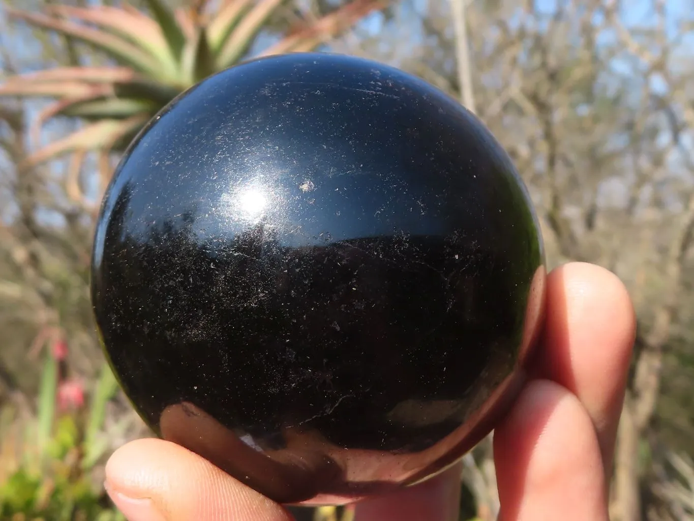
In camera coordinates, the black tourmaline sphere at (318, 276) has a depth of 12.7 centimeters.
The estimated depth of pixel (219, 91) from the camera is 14.2 centimeters.
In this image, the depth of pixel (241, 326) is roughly 12.9 centimeters.
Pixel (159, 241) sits 13.3 centimeters from the camera.
